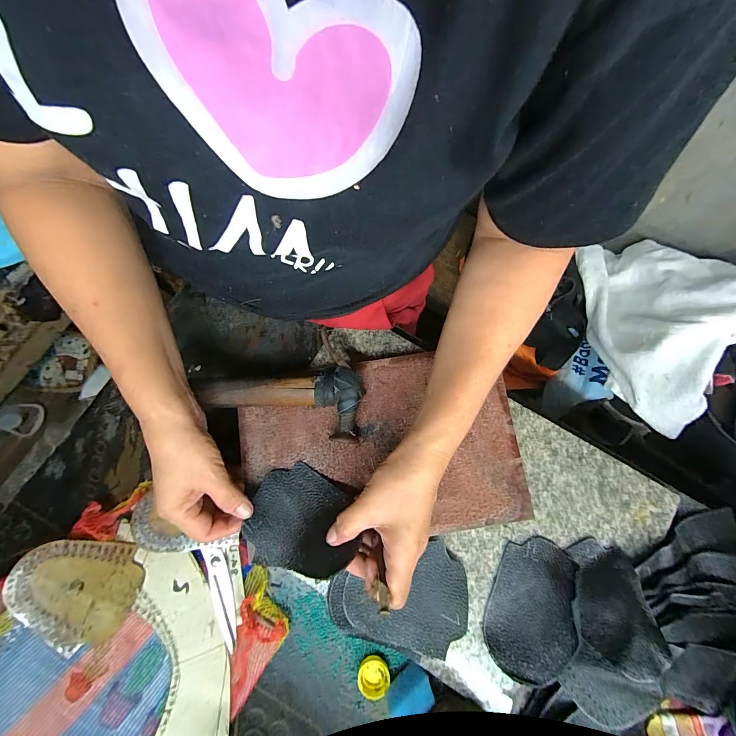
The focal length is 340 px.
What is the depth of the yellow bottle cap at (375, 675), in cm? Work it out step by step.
Opposite edges: (374, 654), (374, 701)
True size ≈ 4.6 cm
Size in the image = 701 - 654 = 47 px
Distance = focal length · true size / size in the image = 340 · 4.6 / 47 = 33.3 cm
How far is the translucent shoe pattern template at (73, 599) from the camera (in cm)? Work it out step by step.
Opposite edges: (2, 587), (141, 587)
True size ≈ 12.9 cm
Size in the image = 141 - 2 = 139 px
Distance = focal length · true size / size in the image = 340 · 12.9 / 139 = 31.6 cm
